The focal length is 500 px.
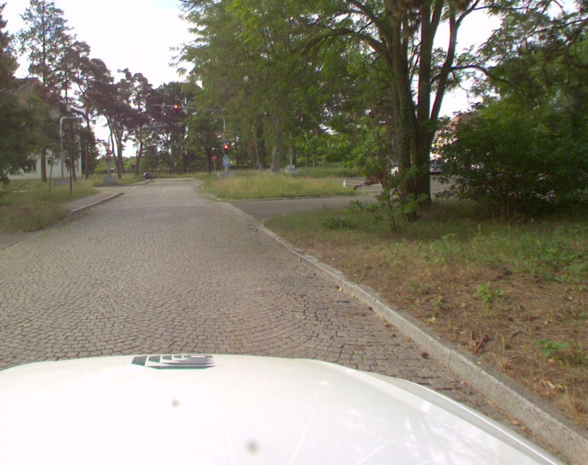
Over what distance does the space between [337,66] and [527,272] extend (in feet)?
25.7

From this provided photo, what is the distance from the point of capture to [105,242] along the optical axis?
403 inches

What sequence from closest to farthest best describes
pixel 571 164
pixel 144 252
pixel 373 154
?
pixel 144 252
pixel 373 154
pixel 571 164

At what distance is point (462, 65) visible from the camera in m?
13.9

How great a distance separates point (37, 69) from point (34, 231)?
45464 millimetres

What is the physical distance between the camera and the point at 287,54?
41.2 feet

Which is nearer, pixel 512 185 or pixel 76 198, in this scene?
pixel 512 185

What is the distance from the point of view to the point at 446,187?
12.1 metres

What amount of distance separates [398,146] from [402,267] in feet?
18.4

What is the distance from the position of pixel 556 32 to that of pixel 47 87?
5645 centimetres

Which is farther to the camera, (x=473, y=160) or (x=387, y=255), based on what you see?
(x=473, y=160)

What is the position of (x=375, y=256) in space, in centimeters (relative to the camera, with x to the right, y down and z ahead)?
(100, 29, 740)

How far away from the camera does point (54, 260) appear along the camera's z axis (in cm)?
825

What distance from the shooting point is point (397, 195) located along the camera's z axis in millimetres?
10225

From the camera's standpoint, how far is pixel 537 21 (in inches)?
352

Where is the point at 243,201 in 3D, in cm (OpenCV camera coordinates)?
(-244, -135, 2287)

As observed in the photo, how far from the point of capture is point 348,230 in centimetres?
1025

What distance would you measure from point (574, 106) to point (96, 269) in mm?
9320

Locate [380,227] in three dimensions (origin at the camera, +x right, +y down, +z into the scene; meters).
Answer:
(1.59, -0.13, 10.93)

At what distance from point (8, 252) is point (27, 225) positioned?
13.1ft

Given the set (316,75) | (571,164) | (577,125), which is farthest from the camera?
(316,75)

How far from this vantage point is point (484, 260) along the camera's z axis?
6530mm

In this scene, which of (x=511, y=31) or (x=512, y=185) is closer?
(x=512, y=185)
